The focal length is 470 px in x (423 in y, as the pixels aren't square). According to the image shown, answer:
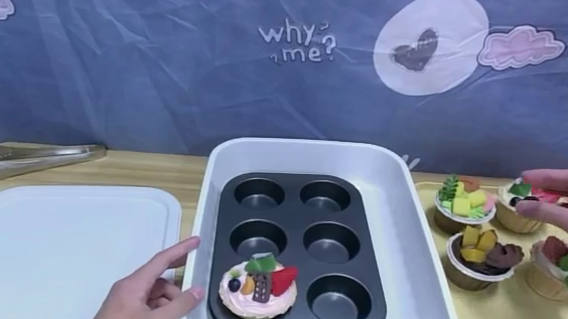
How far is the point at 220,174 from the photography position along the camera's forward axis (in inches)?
23.15

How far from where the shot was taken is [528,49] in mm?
551

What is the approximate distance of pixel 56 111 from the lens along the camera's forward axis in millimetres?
629

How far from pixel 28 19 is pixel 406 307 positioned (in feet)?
1.799

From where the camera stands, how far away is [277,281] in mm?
436

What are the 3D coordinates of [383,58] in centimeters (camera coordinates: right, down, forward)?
(11.1, -12.5, 53.9)

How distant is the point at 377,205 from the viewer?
0.614 m

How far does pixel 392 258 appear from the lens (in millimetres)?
548

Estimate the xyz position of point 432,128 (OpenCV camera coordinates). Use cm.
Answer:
(19.2, -4.3, 62.0)

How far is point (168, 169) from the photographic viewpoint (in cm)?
65.3

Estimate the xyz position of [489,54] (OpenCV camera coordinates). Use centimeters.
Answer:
(23.3, -13.1, 55.3)

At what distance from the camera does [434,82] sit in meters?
0.566

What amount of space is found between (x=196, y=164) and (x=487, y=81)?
15.51 inches

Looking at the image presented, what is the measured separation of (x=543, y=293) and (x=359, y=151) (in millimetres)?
277

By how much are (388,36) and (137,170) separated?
1.238 feet

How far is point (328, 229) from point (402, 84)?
0.209 meters

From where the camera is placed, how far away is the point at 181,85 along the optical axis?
595mm

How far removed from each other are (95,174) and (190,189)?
0.134 metres
